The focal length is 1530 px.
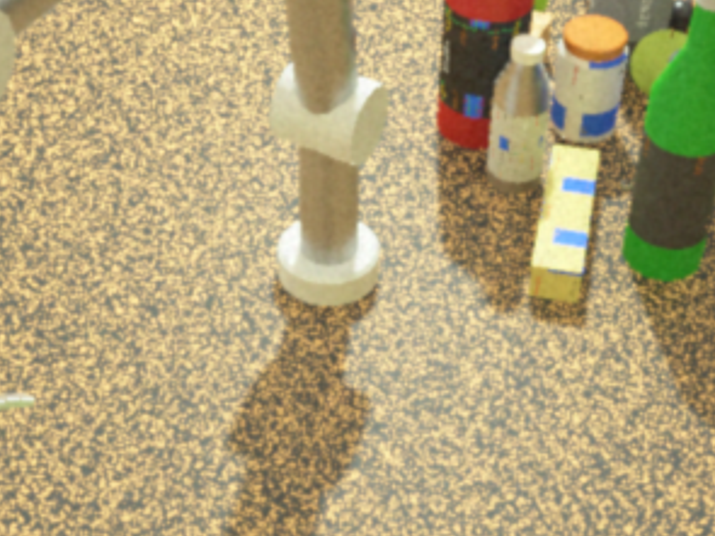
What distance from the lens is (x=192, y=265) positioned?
1.423 meters

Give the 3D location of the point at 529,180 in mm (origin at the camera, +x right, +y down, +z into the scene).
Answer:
(169, -86, 1497)

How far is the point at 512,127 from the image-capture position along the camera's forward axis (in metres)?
1.450

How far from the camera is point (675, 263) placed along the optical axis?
1402mm

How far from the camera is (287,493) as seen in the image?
4.041ft

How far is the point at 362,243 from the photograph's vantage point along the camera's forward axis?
1.397 metres

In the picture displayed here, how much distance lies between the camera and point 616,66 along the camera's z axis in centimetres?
149.9

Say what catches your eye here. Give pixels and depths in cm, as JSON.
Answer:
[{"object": "jar", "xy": [587, 78], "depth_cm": 150.2}]

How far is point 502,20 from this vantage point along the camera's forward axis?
1.448m

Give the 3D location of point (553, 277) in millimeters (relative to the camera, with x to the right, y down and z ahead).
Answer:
(178, 9, 1379)

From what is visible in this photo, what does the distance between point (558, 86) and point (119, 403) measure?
21.76 inches

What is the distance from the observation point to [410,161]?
5.048 feet

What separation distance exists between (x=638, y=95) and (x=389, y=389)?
505 mm
